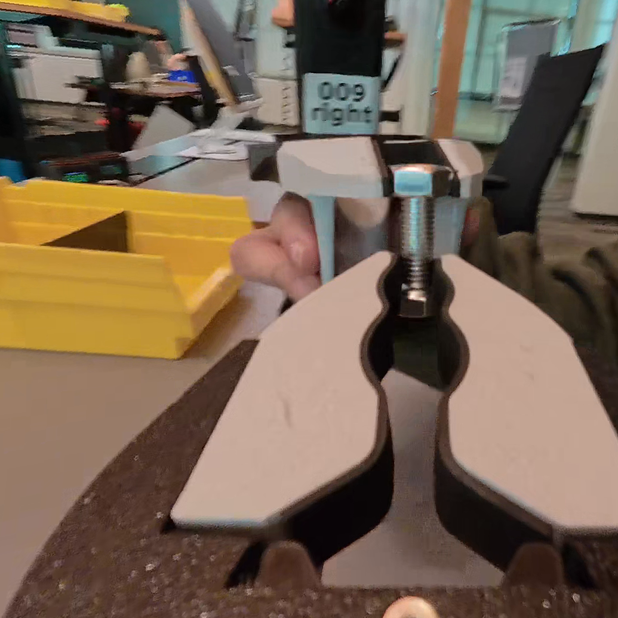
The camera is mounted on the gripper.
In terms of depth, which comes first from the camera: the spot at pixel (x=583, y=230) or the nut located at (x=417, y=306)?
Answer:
the nut located at (x=417, y=306)
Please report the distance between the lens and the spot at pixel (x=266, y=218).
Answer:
approx. 84.3 centimetres
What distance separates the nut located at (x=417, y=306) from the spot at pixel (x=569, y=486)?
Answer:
approx. 7.4 centimetres
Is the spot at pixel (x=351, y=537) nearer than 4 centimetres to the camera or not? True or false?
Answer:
false
